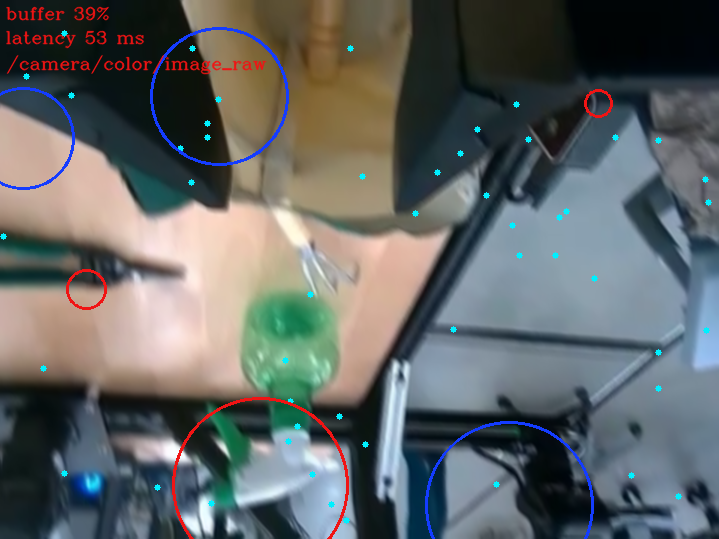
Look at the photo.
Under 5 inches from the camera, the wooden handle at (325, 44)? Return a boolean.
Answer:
False
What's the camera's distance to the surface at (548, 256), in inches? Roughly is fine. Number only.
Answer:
66
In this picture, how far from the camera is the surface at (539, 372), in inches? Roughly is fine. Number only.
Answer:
90
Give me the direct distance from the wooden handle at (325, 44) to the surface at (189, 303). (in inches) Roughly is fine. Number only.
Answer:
10
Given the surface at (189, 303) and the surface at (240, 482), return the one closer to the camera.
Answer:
surface at (240, 482)
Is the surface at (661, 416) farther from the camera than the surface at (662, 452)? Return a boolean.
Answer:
False
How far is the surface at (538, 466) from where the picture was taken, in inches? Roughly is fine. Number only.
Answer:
25
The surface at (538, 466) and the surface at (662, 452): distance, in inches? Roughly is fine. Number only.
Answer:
129
